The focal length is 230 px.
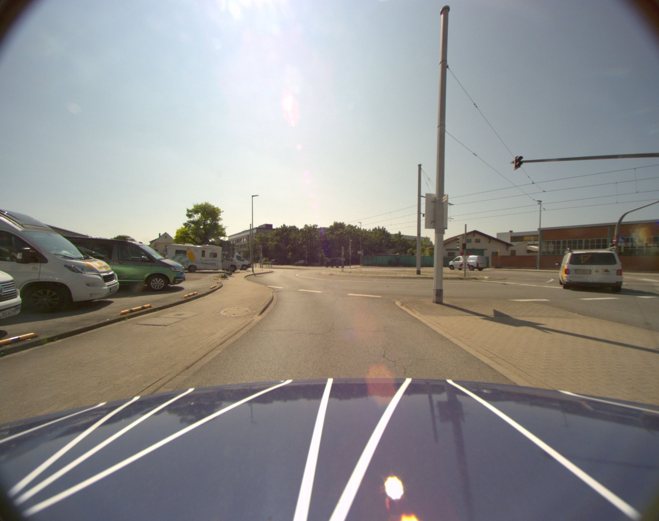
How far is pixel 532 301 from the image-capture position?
9.79 meters

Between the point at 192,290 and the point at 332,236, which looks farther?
the point at 332,236

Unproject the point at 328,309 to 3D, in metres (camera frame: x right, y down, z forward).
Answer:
(-0.10, 1.71, 8.43)

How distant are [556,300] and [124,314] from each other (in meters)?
16.0

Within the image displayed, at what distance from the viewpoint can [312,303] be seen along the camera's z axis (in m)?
9.05

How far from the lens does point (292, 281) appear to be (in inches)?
691

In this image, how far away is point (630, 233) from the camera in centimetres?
2640

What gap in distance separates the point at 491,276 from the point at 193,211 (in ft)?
172

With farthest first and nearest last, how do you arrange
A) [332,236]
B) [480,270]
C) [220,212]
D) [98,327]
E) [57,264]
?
[332,236]
[220,212]
[480,270]
[57,264]
[98,327]

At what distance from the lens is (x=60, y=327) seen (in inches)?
202

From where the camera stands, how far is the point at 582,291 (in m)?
13.1

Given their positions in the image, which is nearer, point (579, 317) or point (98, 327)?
point (98, 327)

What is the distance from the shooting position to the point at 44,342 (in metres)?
4.33

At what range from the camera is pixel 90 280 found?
607 centimetres

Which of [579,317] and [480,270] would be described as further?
[480,270]

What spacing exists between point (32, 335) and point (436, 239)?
33.2 ft

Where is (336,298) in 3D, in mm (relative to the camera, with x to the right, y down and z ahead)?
(254, 1649, 10711)

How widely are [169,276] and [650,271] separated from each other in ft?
140

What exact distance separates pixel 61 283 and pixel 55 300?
1.39ft

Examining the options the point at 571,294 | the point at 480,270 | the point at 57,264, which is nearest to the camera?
the point at 57,264

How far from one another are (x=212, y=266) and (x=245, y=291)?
47.9 feet

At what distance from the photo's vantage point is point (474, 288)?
13.7 meters

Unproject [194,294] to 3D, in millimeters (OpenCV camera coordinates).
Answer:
(-5826, 1331, 9909)
